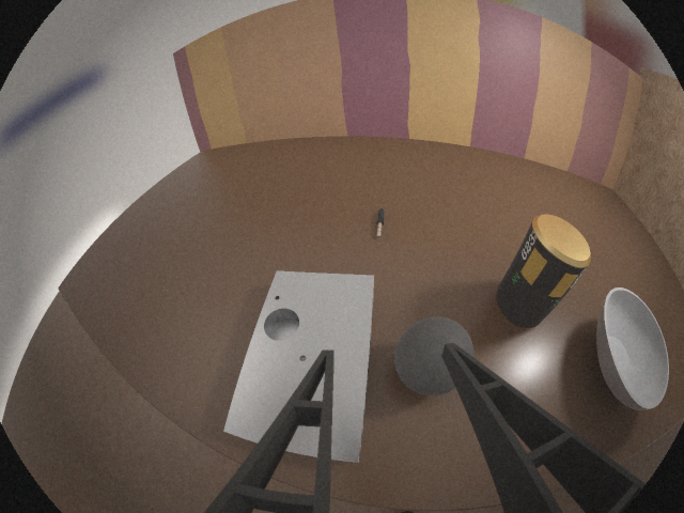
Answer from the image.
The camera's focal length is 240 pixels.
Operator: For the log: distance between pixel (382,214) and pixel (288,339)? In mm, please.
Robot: about 235 millimetres
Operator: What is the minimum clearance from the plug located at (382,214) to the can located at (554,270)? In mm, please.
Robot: about 171 millimetres
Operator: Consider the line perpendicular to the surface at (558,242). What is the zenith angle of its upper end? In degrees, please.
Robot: about 0°
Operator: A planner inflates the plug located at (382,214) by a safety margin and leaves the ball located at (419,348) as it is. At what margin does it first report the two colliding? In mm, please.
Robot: about 155 millimetres
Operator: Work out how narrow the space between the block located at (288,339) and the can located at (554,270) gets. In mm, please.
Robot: about 148 millimetres
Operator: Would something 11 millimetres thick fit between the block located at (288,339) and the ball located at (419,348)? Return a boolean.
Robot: true
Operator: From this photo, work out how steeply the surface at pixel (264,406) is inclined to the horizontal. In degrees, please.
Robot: about 0°
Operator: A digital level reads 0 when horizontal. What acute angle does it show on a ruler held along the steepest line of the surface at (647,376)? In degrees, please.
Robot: about 44°
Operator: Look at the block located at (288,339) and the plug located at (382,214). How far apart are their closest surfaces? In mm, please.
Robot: about 91 millimetres
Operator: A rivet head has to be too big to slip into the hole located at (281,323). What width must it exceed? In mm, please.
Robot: about 35 millimetres
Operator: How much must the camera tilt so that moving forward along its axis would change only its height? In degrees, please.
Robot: about 45°
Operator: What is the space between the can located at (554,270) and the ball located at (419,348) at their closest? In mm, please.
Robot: about 80 millimetres
